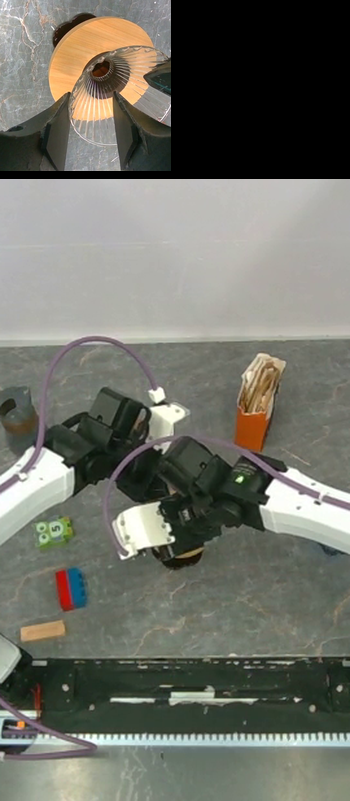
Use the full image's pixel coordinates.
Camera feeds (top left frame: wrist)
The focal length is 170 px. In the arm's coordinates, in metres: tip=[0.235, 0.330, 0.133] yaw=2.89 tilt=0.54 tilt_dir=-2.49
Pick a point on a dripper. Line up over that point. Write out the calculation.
Dripper: at (117, 68)
Going straight down, the gripper lands at: (82, 81)
Offset right in the image ≈ 0.046 m
Offset up in the image ≈ 0.001 m
Image right, in the arm's axes = (cos(yaw), sin(yaw)) = (cos(2.89), sin(2.89)) = (-0.969, 0.249)
Image up, in the arm's axes = (-sin(yaw), cos(yaw)) = (-0.249, -0.969)
Move = offset right · image right + offset up · image up = 0.046 · (-0.969, 0.249) + 0.001 · (-0.249, -0.969) = (-0.045, 0.010) m
New position = tip + move = (0.235, 0.330) + (-0.045, 0.010) = (0.190, 0.340) m
Distance to move = √((-0.045)² + 0.010²) = 0.046 m
Lined up before moving (within 0.02 m)? 0.046 ≥ 0.02, so no
